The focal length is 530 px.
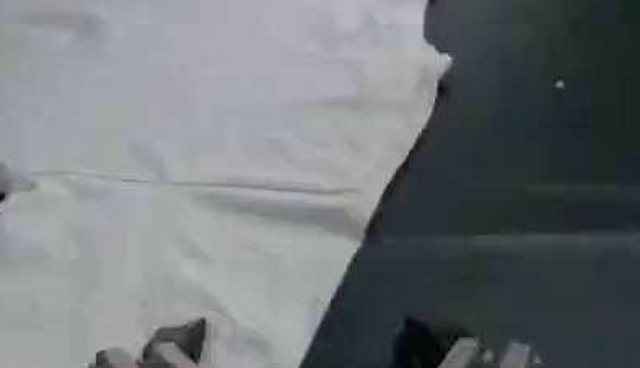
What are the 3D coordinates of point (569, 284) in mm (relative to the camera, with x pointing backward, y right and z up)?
(-245, 112, -45)

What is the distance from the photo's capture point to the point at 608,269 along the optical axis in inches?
9.86

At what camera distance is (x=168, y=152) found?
312 mm

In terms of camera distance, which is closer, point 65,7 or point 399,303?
point 399,303

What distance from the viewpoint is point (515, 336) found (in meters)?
0.227

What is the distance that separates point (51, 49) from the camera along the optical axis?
0.411 metres

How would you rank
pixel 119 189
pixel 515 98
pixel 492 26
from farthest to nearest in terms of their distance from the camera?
pixel 492 26, pixel 515 98, pixel 119 189

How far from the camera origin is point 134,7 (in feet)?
1.503

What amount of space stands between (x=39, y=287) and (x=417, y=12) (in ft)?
1.107

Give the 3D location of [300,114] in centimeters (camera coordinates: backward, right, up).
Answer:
(-33.7, -1.3, 4.3)

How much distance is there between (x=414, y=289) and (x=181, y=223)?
12.0cm

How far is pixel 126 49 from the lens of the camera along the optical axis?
1.331 ft

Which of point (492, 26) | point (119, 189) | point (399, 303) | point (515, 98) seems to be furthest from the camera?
point (492, 26)

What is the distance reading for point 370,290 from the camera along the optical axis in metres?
0.246

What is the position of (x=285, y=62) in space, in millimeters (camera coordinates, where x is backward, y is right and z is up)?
(-383, -25, 87)

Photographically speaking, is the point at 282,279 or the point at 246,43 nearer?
the point at 282,279

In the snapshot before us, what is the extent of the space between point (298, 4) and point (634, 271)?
32.1 cm

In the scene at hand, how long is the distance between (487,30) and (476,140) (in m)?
0.137

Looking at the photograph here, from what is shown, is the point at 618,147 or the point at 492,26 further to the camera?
the point at 492,26

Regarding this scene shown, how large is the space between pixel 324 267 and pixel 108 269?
0.105 meters

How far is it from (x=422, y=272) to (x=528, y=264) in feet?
0.162

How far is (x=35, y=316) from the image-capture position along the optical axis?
23.4 cm

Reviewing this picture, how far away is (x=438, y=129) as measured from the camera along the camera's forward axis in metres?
0.331
